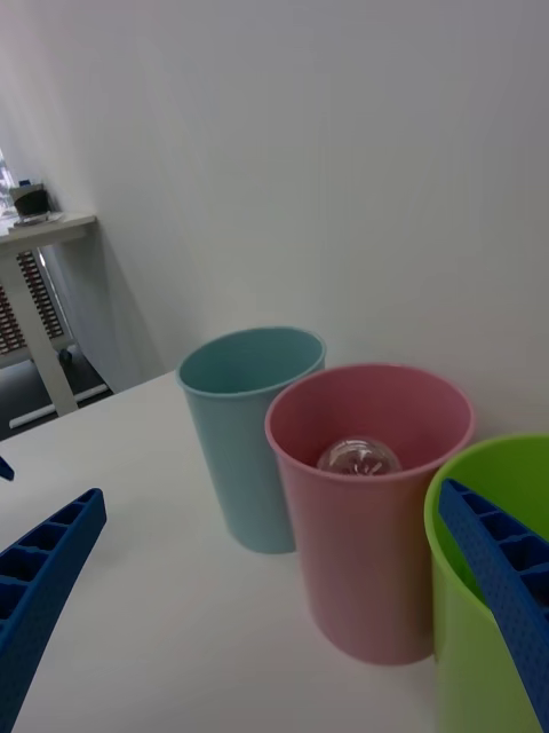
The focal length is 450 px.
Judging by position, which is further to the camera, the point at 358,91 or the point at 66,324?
the point at 66,324

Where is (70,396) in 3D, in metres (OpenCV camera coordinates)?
(-0.727, 0.098, 1.636)

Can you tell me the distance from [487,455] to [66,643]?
448mm

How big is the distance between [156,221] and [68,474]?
1.981 feet

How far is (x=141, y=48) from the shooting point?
78.5 centimetres

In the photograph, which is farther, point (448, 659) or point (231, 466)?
point (231, 466)

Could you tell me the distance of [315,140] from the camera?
53.1 cm

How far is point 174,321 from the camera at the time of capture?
1194mm

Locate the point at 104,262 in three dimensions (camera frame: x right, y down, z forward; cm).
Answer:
(-57.2, -37.1, 155.6)

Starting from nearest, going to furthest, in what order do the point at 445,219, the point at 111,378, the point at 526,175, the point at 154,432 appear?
the point at 526,175 → the point at 445,219 → the point at 154,432 → the point at 111,378

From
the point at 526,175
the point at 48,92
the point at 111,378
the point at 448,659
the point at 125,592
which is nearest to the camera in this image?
the point at 448,659

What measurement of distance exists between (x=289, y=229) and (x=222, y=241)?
210 mm

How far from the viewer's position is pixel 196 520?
58.2cm

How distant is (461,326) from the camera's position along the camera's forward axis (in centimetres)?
45.9

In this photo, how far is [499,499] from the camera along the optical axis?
30.8cm

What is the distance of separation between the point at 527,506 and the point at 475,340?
0.193 m

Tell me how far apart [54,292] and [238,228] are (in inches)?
100.31

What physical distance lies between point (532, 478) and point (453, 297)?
212mm

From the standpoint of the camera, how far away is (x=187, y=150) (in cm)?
78.8

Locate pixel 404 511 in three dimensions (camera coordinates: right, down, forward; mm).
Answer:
(91, 96, 304)

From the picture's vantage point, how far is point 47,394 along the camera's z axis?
255.8 cm

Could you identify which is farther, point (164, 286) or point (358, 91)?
point (164, 286)

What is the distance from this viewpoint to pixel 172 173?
871 millimetres
